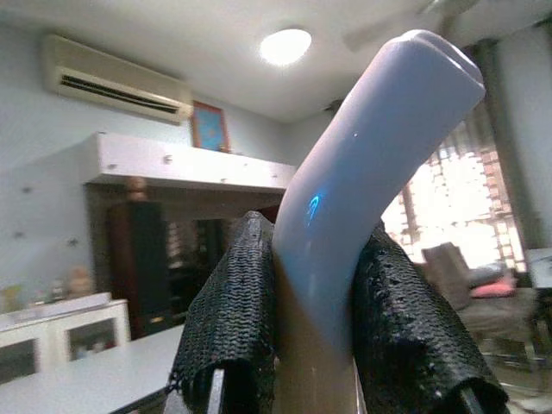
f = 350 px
What's the distance from my viewpoint to pixel (x=410, y=126) (millimetres)? Answer: 75
What depth does the camera see pixel (x=322, y=150) at (millimetres)? Answer: 82
Find the distance between pixel (x=354, y=122) and the camera. (Unit: millimetres) Answer: 76
Give me the depth of pixel (x=301, y=397). (Unit: millimetres) Answer: 83
Find the distance between pixel (x=354, y=122) and pixel (x=394, y=81). (Unit: millimetres) Answer: 11
Estimate the distance between the camera and pixel (x=324, y=241). (Unit: millimetres) Answer: 75
Distance of pixel (x=330, y=312) from camera < 54 mm? Yes or no? Answer: No.
Camera-to-pixel (x=394, y=81) range (millimetres)? Answer: 72
